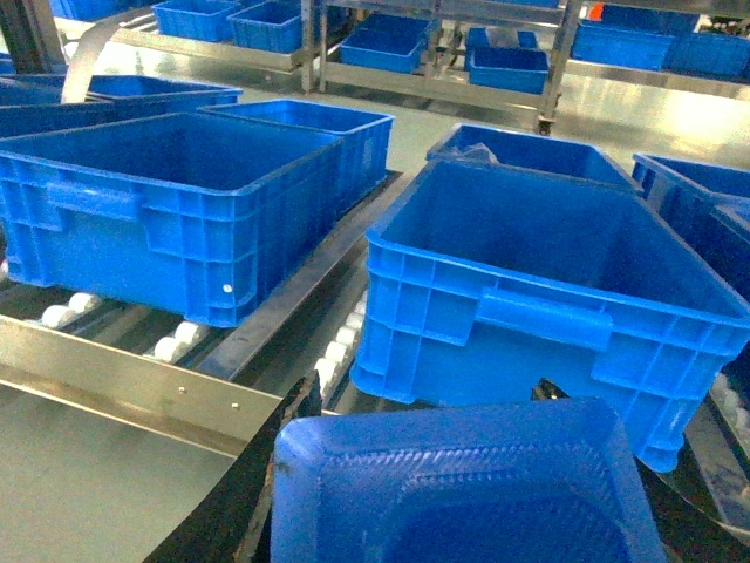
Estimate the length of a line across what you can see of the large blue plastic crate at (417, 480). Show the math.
True size ≈ 4.7 cm
Edges: (274, 480), (639, 480)
Size in the image = 639 - 274 = 365 px
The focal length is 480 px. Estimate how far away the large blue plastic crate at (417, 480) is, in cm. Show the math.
Distance from the camera = focal length × true size / size in the image = 480 × 4.7 / 365 = 6.2 cm
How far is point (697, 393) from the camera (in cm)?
39.1
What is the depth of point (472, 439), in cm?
6.2
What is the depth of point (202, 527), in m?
0.060
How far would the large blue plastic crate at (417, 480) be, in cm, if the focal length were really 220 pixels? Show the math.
Distance from the camera = focal length × true size / size in the image = 220 × 4.7 / 365 = 2.8 cm
